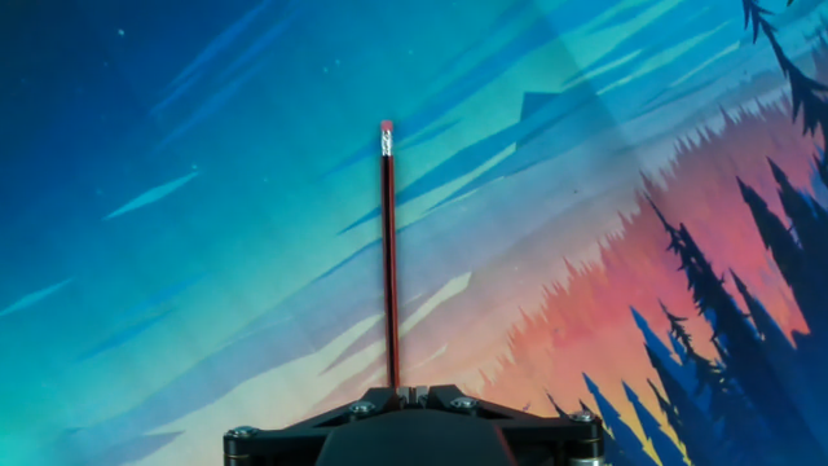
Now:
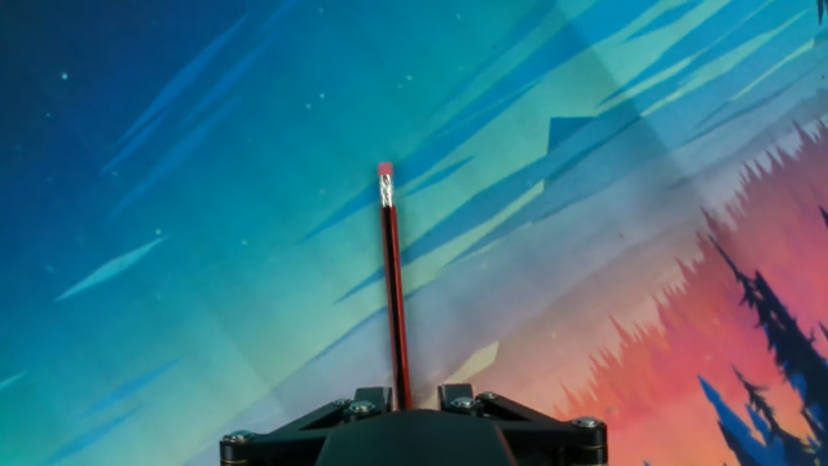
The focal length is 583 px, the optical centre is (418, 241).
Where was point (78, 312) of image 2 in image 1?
[121, 231]
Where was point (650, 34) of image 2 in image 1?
[607, 27]
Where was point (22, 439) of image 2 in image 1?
[65, 337]
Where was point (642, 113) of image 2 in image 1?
[598, 92]
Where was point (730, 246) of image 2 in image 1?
[661, 204]
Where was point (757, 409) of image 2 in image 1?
[677, 336]
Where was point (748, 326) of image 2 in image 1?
[672, 268]
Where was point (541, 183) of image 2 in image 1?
[513, 144]
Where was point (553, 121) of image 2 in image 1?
[526, 94]
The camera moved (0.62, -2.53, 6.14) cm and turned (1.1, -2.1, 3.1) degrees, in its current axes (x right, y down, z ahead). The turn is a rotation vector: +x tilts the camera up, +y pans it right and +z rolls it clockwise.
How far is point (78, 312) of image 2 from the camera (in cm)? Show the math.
Same point in image 1: (121, 231)
Lens distortion: small
Without the rotation = (121, 231) rotated by (-1.1, 2.1, -3.1) degrees = (148, 257)
Parallax in x = 148 − 78 = 70 px
Pixels from centre = 148 − 418 = -270 px
Depth = (focal length × move right − pixels from centre × move ahead) ÷ parallax = (583 × 0.62 − (-270) × 6.14) ÷ 70 = (361.46 − (-1657.8)) ÷ 70 = 2019.26 ÷ 70 = 28.8 cm
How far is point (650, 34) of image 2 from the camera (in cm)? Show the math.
Same point in image 1: (607, 27)
Lens distortion: small
Without the rotation = (607, 27) rotated by (-1.1, 2.1, -3.1) degrees = (618, 27)
Parallax in x = 618 − 650 = -32 px
Pixels from centre = 618 − 418 = 200 px
Depth = (focal length × move right − pixels from centre × move ahead) ÷ parallax = (583 × 0.62 − 200 × 6.14) ÷ (-32) = (361.46 − 1228) ÷ (-32) = -866.54 ÷ (-32) = 27.1 cm
